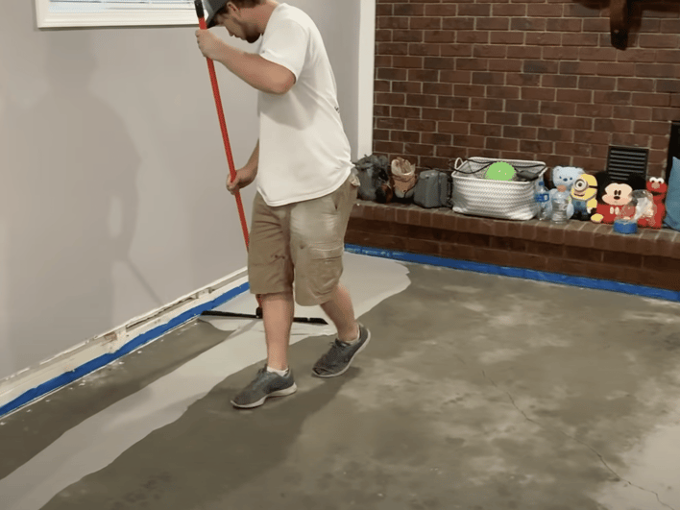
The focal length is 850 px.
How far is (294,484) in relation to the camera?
92.4 inches

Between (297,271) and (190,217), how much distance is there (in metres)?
1.02

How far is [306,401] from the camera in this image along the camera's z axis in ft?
9.36

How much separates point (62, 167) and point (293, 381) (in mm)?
1070

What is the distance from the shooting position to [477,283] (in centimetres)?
417

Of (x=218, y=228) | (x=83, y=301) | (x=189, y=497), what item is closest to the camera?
(x=189, y=497)

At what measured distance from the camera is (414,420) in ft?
8.96

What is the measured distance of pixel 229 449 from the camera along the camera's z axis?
2.53 m

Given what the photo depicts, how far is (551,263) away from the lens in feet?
13.9

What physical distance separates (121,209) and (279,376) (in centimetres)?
90

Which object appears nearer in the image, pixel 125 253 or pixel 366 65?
pixel 125 253

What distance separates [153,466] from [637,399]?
1.61 metres

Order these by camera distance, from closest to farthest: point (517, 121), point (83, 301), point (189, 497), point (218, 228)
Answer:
point (189, 497), point (83, 301), point (218, 228), point (517, 121)

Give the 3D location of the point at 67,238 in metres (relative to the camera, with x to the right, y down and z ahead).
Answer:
(-0.94, -0.06, 2.94)

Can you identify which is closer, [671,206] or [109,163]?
[109,163]

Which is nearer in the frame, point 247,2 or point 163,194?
point 247,2

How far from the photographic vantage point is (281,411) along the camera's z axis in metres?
2.78

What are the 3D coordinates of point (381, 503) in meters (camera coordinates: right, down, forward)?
(0.11, 0.66, 2.26)

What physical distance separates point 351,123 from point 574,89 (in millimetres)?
1240

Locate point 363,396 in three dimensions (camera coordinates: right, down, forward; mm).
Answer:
(79, 479, 2901)

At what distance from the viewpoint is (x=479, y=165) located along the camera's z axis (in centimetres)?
451

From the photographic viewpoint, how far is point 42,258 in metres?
2.84

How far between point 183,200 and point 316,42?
121 cm
